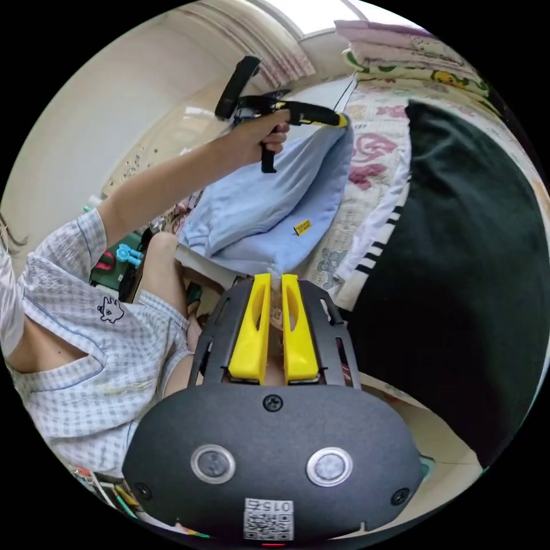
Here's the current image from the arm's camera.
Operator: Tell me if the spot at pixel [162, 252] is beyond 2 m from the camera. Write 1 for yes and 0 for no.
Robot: 0
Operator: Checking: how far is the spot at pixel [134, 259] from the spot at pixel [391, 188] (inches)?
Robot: 61.1 in
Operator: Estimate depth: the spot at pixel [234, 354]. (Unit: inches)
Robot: 2.6 in
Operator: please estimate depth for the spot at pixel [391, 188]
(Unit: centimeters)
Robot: 22.8 cm
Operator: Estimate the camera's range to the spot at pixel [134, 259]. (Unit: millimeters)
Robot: 1020 mm
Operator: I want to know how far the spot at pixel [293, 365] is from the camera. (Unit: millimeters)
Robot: 62 mm
